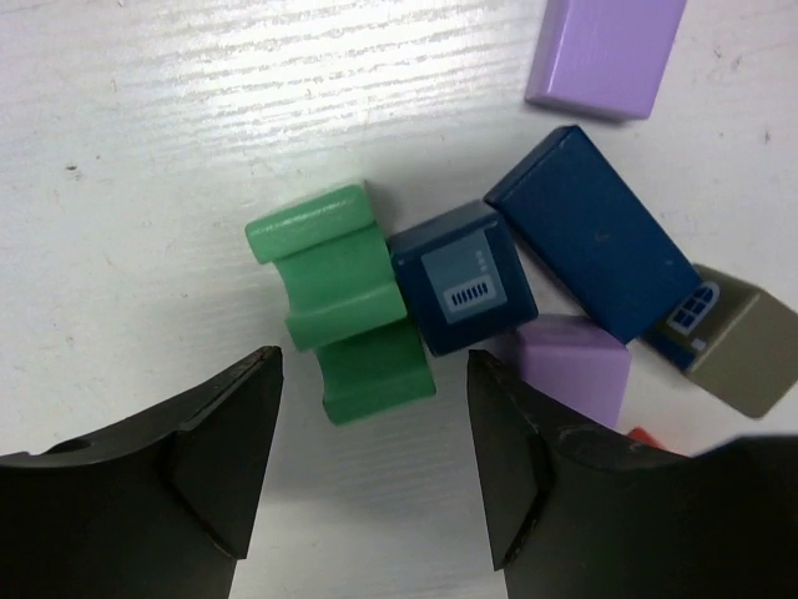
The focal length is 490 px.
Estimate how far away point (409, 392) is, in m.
0.131
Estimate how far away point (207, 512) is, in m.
0.092
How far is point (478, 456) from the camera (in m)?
0.128
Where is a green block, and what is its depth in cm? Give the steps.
Pixel: (375, 371)
Opposite edges: (325, 387), (424, 355)
Size in the image = √((424 - 325)² + (387 - 355)²) = 104 px
Physical size ≈ 2.8 cm
Depth = focal length × physical size / size in the image = 490 × 2.8 / 104 = 13.2 cm
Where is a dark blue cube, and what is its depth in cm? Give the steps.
Pixel: (461, 280)
Opposite edges: (405, 298), (517, 255)
Size in the image = √((517 - 405)² + (298 - 255)²) = 120 px
Physical size ≈ 2.9 cm
Depth = focal length × physical size / size in the image = 490 × 2.9 / 120 = 11.8 cm
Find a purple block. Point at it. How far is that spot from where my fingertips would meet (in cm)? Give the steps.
Where the fingertips would meet: at (372, 359), depth ≈ 14.9 cm
Purple block: at (602, 53), depth ≈ 11.9 cm
Forward = object depth - fingertip depth = 11.9 - 14.9 = -3.0 cm
Right of the fingertips ≈ 5.8 cm
Down from the fingertips ≈ -7.8 cm
Straight-line distance = √(forward² + right² + down²) = √((-3.0)² + 5.8² + (-7.8)²) = 10.2 cm
